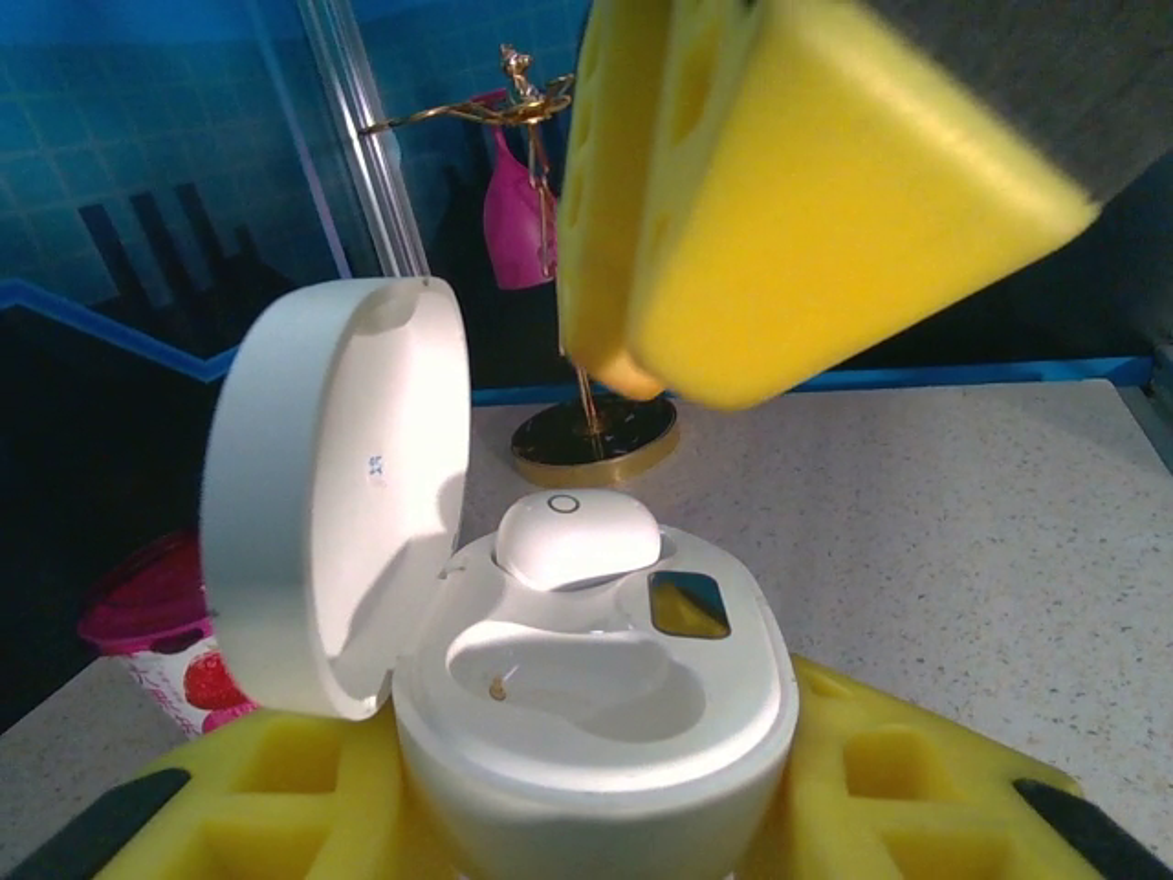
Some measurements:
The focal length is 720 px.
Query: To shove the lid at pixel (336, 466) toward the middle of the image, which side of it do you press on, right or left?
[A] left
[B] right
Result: A
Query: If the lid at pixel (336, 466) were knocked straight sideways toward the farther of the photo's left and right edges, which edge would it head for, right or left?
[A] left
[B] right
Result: B
